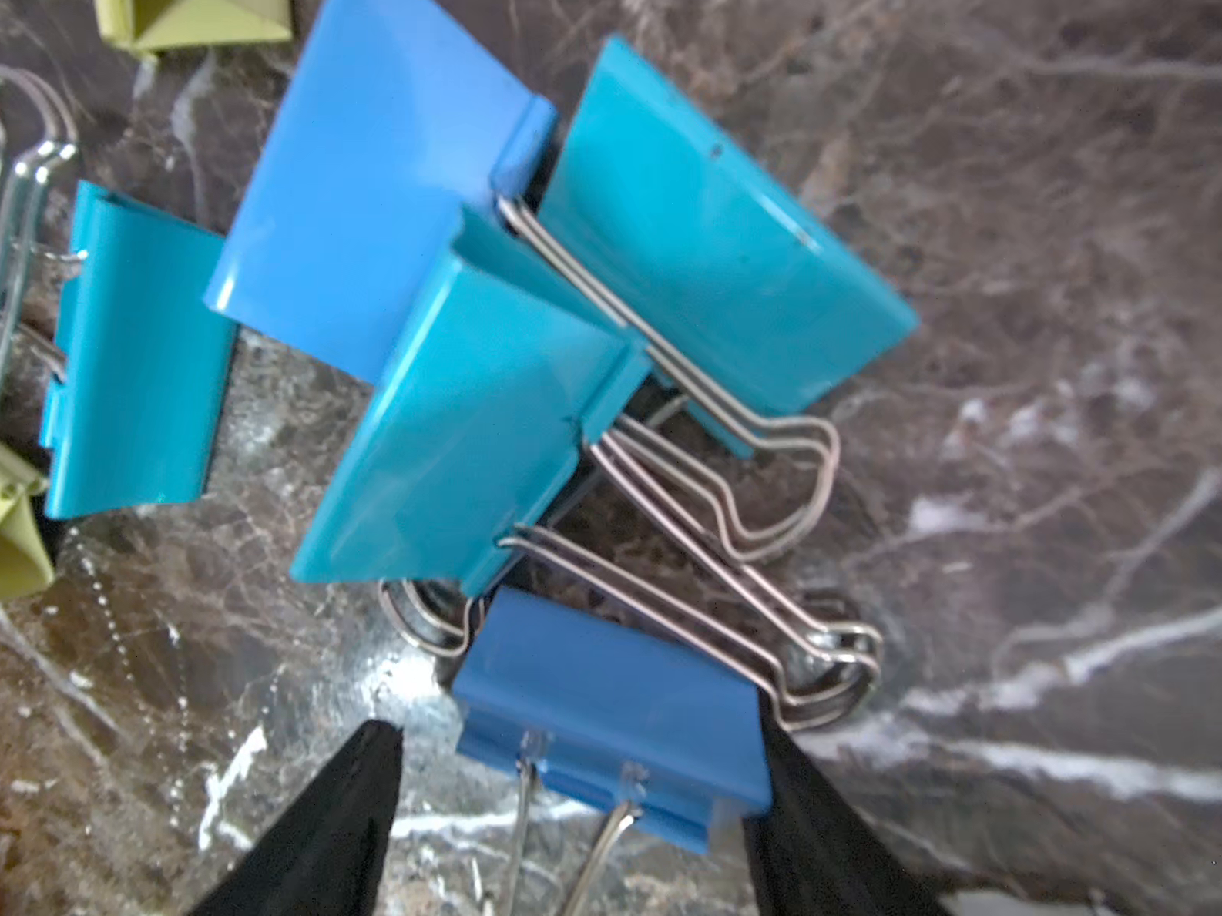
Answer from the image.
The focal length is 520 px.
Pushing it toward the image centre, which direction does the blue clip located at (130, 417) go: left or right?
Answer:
right
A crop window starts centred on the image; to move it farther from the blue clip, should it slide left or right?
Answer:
right
